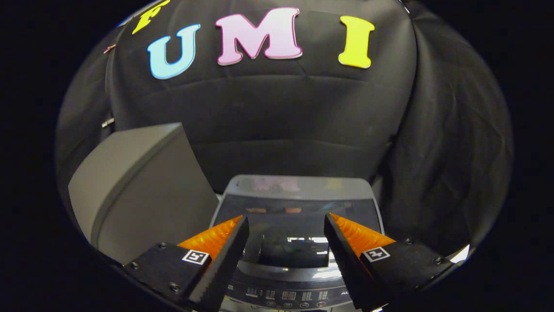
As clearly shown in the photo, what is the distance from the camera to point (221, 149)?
31.77 inches

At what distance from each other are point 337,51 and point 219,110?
588 millimetres

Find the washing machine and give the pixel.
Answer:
(296, 246)

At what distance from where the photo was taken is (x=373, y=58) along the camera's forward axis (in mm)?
450

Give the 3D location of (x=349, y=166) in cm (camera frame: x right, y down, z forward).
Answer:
(40.9, 6.9, 83.7)

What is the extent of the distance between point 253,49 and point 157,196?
0.630 m

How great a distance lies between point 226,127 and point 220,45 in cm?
44.4

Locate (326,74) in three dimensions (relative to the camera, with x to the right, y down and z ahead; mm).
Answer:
(194, -375, 533)

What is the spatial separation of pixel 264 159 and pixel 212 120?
350 mm

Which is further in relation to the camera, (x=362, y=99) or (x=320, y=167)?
(x=320, y=167)

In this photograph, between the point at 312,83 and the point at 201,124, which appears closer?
the point at 312,83

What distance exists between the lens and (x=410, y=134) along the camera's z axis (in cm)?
56.3

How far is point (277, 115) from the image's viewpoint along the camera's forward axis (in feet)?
2.199

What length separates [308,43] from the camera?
0.450 m

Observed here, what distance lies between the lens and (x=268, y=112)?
2.175ft

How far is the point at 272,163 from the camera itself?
852 millimetres

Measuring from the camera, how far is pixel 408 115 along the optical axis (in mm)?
561

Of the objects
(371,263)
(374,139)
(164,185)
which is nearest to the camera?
(371,263)
